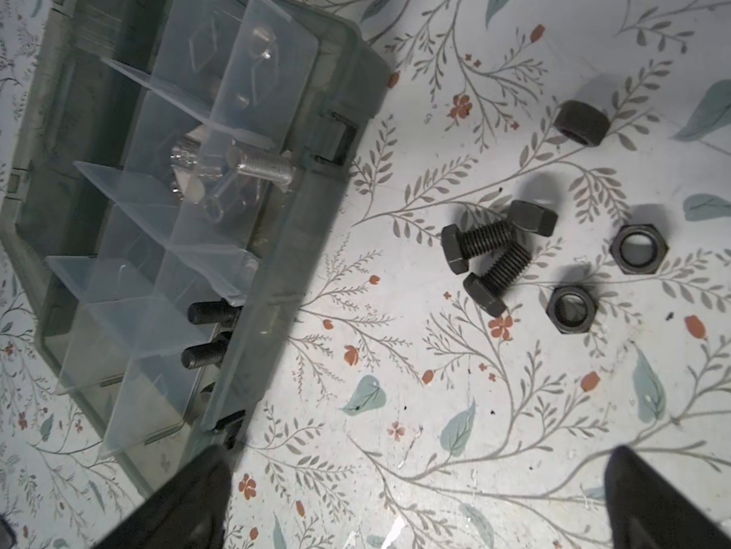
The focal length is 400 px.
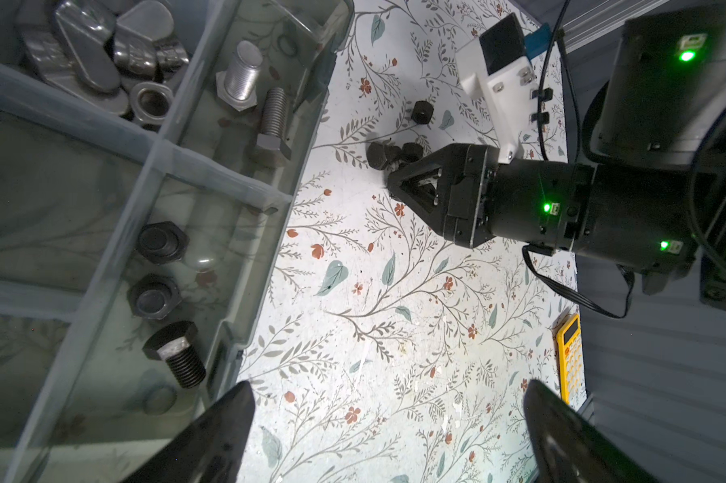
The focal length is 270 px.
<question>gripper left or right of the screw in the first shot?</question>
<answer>left</answer>
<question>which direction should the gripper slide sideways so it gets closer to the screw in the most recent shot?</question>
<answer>left</answer>
